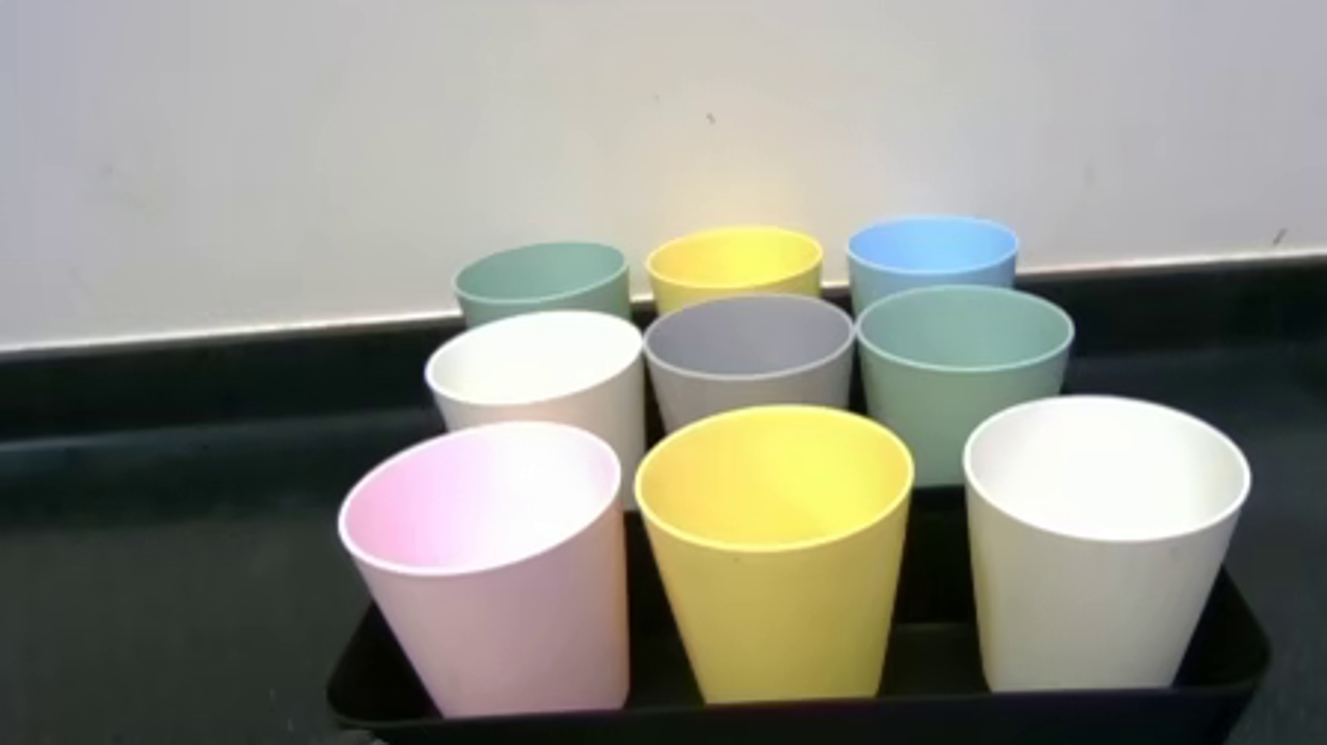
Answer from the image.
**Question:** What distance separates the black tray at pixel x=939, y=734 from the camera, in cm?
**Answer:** About 26.0 centimetres from the camera.

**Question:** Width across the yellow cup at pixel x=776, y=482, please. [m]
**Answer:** Around 0.065 metres across.

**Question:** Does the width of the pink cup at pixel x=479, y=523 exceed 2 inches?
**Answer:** Yep.

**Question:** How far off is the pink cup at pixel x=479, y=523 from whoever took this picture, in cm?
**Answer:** Approximately 29.1 centimetres.

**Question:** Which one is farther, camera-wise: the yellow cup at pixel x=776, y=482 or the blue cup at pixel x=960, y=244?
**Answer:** That would be the blue cup.

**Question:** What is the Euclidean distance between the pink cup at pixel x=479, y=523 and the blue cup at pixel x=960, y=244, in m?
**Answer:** They're about 0.250 metres apart.

